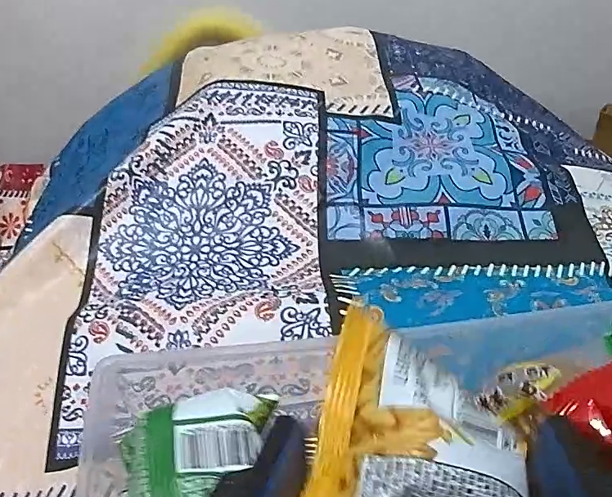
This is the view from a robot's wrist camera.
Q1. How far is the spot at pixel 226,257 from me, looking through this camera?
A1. About 14.2 inches from the camera.

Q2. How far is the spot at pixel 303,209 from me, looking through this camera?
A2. About 15.0 inches from the camera.

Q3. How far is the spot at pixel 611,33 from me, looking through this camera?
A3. About 45.0 inches from the camera.

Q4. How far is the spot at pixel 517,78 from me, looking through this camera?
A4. About 49.5 inches from the camera.

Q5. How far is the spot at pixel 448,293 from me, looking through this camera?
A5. About 12.9 inches from the camera.

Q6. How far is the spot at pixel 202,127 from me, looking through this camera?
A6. About 15.7 inches from the camera.

